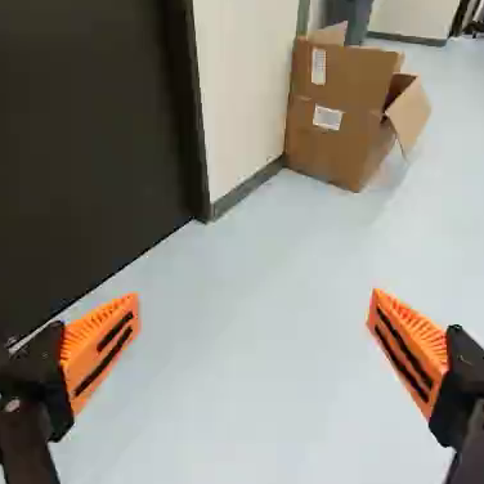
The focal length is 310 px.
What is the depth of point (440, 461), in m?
0.784
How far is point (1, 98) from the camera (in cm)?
76.2
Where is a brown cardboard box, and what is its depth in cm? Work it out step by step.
Pixel: (354, 106)
Edges: (325, 181), (373, 49)
Size in pixels = sqrt((373 - 325)^2 + (181 - 49)^2) = 140 px
Real size: about 67.3 cm
Depth = focal length * real size / size in pixels = 310 * 67.3 / 140 = 149.0 cm
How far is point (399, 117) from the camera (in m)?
1.506
